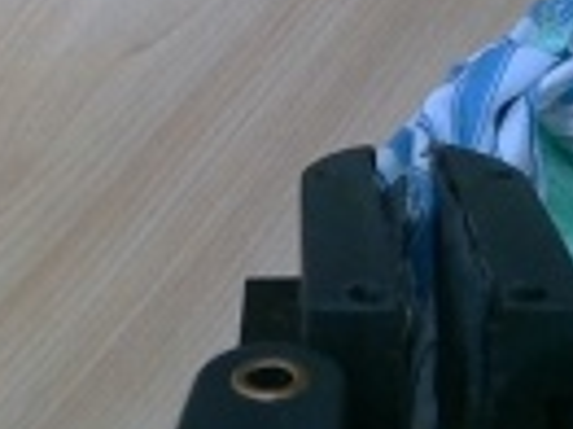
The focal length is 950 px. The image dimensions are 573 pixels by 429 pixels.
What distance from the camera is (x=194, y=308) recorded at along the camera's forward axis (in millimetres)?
221

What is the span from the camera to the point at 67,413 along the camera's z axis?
21.6cm

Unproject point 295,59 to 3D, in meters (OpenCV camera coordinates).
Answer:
(0.002, -0.041, 0.248)

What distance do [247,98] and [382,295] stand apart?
0.17m

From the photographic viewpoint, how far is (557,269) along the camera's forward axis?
78 mm

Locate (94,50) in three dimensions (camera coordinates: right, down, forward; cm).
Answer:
(-5.3, -4.5, 26.2)

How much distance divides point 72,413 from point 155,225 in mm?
48

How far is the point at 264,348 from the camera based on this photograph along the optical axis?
0.250 feet

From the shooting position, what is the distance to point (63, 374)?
22.0 cm

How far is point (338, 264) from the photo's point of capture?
0.271 feet

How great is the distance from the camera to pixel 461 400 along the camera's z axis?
0.08 m

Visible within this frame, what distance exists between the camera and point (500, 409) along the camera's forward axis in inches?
3.01

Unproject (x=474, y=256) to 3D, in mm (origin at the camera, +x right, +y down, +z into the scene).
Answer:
(16, 4, 81)

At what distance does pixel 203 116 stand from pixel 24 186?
50mm

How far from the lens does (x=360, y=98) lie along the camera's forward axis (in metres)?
0.24
